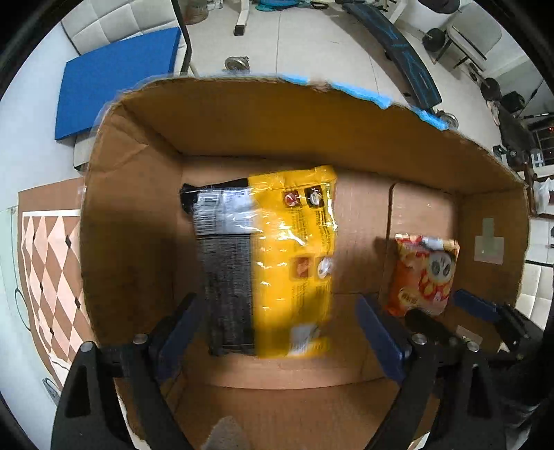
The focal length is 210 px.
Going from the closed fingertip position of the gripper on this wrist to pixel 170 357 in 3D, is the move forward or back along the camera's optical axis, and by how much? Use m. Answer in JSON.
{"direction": "back", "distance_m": 0.068}

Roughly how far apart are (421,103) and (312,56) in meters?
0.71

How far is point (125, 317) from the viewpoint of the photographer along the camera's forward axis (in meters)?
0.10

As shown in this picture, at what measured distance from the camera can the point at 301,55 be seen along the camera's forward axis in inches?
35.61

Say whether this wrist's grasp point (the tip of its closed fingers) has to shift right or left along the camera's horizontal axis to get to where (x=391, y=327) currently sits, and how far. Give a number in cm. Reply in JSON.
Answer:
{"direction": "right", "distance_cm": 4.5}

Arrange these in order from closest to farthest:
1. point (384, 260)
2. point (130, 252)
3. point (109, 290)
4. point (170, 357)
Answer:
point (170, 357) < point (109, 290) < point (130, 252) < point (384, 260)

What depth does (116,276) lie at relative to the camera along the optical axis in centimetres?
9.3

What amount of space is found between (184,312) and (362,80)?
137.4cm

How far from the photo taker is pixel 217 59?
0.86m

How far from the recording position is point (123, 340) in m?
0.09

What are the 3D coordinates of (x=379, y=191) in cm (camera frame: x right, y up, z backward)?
(9.6, 4.0, -18.3)

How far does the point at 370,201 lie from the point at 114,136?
0.663ft

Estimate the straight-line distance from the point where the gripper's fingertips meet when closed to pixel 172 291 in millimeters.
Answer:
105

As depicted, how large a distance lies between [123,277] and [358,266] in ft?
0.61

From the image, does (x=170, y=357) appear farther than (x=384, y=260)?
No

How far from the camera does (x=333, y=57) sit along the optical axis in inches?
36.12

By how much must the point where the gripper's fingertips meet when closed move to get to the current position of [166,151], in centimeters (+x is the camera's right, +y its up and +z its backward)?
(-8.3, 9.7, -0.5)

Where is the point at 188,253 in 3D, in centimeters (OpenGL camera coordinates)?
(-8.0, -1.7, -17.9)

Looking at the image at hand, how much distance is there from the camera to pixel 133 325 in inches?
4.11

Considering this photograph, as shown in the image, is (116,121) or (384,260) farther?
(384,260)

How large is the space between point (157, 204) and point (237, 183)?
62 mm

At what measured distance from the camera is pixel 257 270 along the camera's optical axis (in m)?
0.16

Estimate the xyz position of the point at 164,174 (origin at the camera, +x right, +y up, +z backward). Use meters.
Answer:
(-0.085, 0.044, -0.139)

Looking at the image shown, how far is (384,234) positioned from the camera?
18.4 cm

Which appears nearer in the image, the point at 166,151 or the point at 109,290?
the point at 109,290

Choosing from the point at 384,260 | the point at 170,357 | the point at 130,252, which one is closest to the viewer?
the point at 170,357

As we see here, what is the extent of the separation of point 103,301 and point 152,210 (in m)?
0.07
